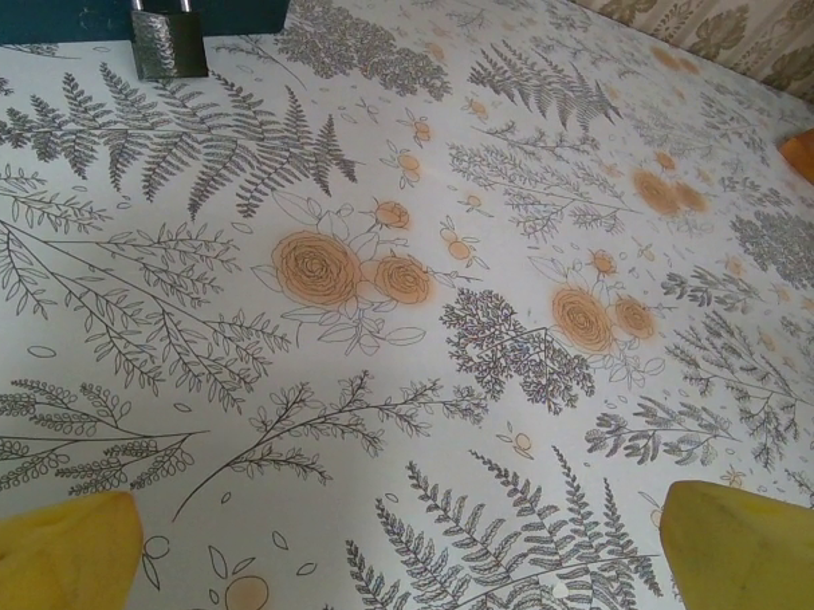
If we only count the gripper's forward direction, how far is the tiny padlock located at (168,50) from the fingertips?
7.8 in.
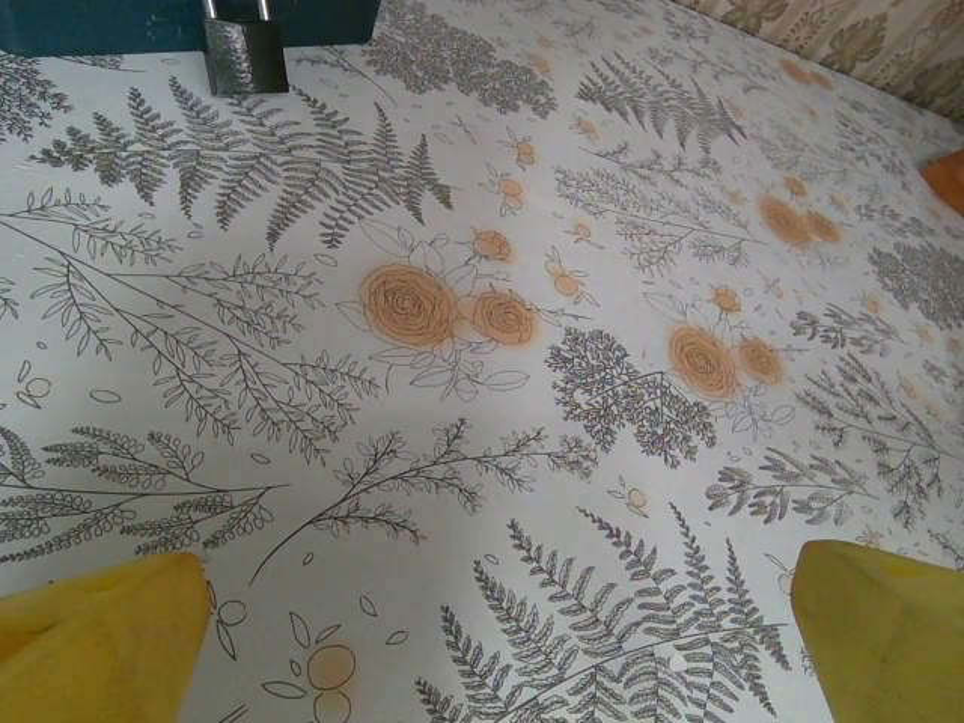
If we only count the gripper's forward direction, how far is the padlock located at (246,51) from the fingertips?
7.9 in.
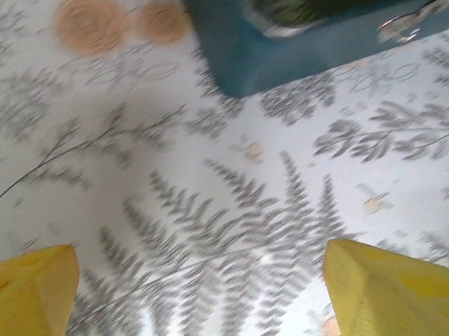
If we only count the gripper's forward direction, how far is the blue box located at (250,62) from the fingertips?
2.5 in.
